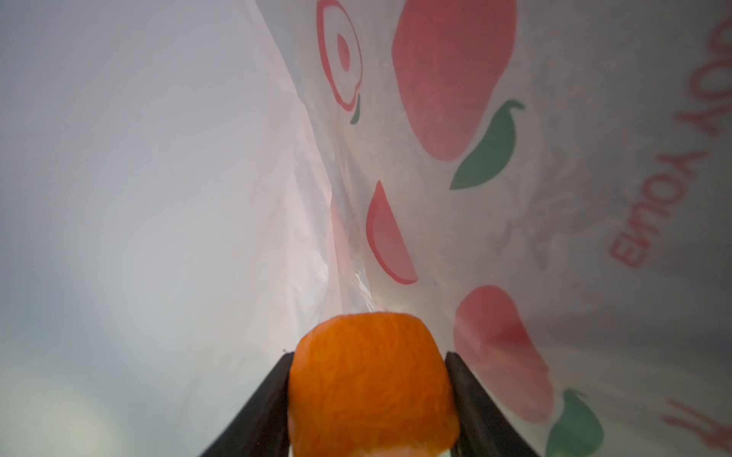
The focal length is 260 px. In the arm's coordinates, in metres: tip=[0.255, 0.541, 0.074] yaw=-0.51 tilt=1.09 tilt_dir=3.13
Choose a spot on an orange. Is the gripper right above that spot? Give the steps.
Orange: at (372, 387)
Going straight down, the gripper lands at: (477, 288)
Offset right in the picture ≈ 0.008 m (measured parallel to the ground, though from here the point appears left of the landing spot)
Offset up in the picture ≈ 0.022 m (measured parallel to the ground, though from here the point appears below the landing spot)
Picture right, in the arm's axes = (cos(yaw), sin(yaw)) = (cos(-0.51), sin(-0.51)) = (0.873, -0.488)
Picture up, in the arm's axes = (-sin(yaw), cos(yaw)) = (0.488, 0.873)
Move = offset right × picture right + offset up × picture up = 0.008 × (0.873, -0.488) + 0.022 × (0.488, 0.873) = (0.018, 0.015) m
New position = tip + move = (0.255, 0.541) + (0.018, 0.015) = (0.273, 0.556) m
Length of the move = √(0.018² + 0.015²) = 0.023 m
Lined up (within 0.02 m)? 0.023 ≥ 0.02, so no
